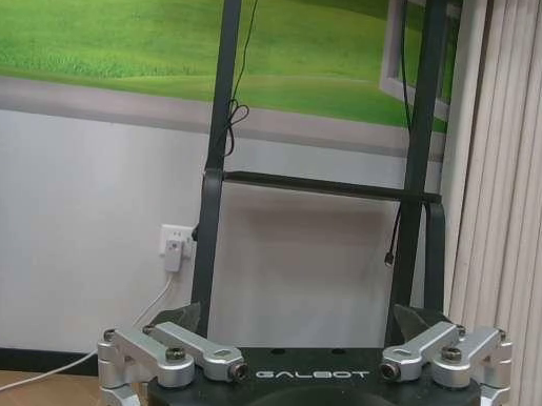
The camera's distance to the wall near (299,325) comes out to one hundred eighteen centimetres.
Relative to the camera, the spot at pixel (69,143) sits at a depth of one hundred ten centimetres.
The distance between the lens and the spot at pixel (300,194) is one hundred sixteen centimetres.
